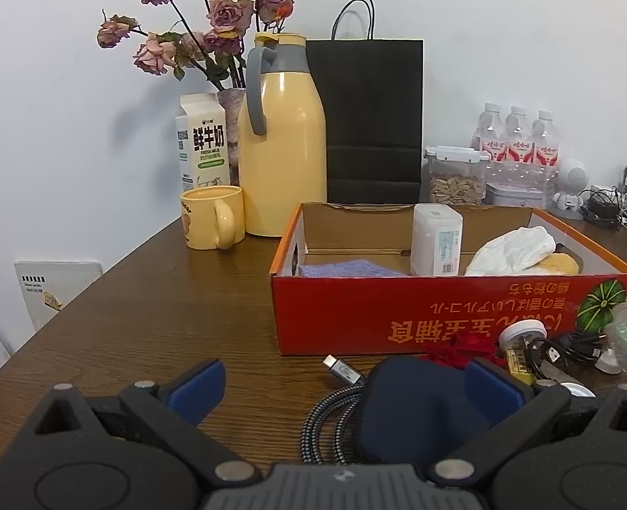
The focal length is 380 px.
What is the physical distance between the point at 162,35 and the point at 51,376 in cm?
54.0

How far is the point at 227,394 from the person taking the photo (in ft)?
0.855

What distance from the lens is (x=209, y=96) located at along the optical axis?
25.08 inches

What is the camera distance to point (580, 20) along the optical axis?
22.86 inches

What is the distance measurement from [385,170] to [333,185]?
0.101 metres

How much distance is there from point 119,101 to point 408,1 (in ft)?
2.298

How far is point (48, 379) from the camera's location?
0.866 ft

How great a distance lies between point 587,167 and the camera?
0.711 m

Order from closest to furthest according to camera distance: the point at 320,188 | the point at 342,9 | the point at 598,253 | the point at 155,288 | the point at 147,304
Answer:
the point at 598,253, the point at 147,304, the point at 155,288, the point at 320,188, the point at 342,9

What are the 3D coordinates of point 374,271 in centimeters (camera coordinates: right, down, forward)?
(7.1, 1.8, 43.0)

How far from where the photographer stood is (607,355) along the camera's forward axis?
24.2 centimetres

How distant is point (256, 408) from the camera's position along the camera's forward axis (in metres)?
0.247

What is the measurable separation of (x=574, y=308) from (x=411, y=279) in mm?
159

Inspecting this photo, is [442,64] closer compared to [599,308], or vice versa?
[599,308]

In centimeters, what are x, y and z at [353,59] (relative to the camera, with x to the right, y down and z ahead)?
(6.6, -35.3, 61.2)

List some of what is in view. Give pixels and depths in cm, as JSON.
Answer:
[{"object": "black paper bag", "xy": [374, 124], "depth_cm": 64.5}, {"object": "small white-lidded jar", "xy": [522, 335], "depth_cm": 25.5}, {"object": "milk carton", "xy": [200, 149], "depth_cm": 62.3}, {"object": "yellow mug", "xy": [210, 224], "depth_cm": 52.5}, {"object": "yellow jug", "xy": [281, 154], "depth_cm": 54.0}, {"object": "dark blue pouch", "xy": [414, 416], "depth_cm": 17.3}]

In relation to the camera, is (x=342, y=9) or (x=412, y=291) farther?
(x=342, y=9)

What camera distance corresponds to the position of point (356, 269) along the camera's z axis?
432 mm
